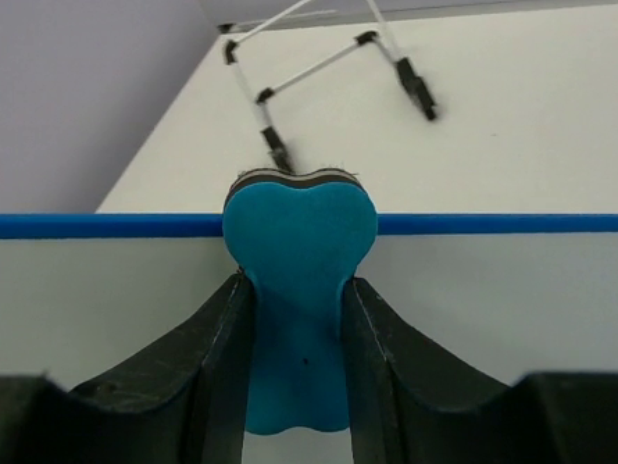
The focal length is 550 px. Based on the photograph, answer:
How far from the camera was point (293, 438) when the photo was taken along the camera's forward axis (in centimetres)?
18.1

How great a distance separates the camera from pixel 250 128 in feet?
2.034

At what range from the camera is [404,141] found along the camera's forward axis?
1.666 ft

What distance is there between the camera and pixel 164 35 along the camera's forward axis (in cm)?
76.4

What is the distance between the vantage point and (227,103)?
0.673m

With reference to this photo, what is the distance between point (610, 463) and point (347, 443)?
6.43 inches

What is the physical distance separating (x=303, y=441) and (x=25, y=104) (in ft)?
1.940

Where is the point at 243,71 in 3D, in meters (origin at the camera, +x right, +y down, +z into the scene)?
(-0.085, -0.208, 0.699)

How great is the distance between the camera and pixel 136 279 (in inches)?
5.93

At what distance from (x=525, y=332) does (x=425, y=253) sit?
42 mm

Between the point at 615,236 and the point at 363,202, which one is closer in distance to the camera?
the point at 363,202

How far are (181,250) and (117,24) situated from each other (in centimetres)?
65.6

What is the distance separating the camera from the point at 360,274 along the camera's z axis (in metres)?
0.161

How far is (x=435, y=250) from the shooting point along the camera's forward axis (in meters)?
0.160

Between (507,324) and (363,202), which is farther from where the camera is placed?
(507,324)

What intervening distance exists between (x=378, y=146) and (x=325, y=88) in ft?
0.417

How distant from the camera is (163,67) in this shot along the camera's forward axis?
2.536ft

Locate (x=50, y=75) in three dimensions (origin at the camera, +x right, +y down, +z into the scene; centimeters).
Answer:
(-31.1, -18.8, 64.1)

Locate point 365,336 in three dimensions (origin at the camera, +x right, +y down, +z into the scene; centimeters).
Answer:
(1.0, 1.9, 10.0)

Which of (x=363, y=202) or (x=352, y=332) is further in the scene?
(x=363, y=202)

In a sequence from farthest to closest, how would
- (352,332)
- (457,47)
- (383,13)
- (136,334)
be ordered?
1. (383,13)
2. (457,47)
3. (136,334)
4. (352,332)

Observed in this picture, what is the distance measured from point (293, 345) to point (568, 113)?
395 mm

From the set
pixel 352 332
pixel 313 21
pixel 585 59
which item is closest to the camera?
pixel 352 332
